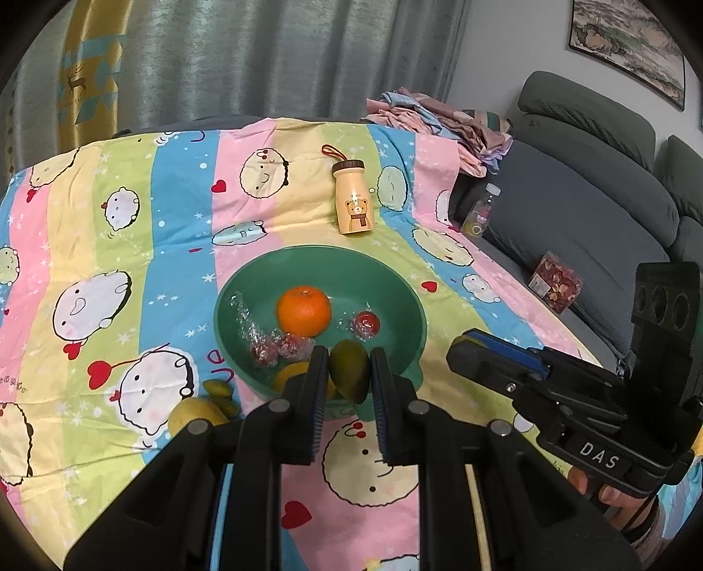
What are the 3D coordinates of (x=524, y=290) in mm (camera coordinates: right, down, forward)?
(400, 8, 535)

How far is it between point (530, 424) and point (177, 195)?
636 millimetres

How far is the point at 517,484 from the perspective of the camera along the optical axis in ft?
0.140

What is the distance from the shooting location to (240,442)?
0.195 ft

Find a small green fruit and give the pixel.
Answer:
(349, 370)

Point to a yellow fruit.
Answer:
(293,371)

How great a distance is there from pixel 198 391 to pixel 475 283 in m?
0.492

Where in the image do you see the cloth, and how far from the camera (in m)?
(184, 211), 0.398 m

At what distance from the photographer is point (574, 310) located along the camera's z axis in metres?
0.521

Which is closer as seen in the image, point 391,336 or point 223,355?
point 223,355

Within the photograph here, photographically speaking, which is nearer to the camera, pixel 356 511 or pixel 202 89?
pixel 356 511

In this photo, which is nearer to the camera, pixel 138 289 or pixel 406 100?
pixel 138 289

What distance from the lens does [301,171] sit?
1.561 ft

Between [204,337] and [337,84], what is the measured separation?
101.2 centimetres

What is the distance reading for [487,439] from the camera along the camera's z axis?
62 millimetres

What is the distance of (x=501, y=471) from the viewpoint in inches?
1.90

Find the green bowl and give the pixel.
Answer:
(246,281)

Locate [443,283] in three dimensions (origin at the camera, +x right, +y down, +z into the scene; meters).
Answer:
(0.159, -0.008, 0.457)

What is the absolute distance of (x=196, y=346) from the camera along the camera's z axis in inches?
10.68

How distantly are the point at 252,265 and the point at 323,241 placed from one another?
212mm

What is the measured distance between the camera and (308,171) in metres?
0.482
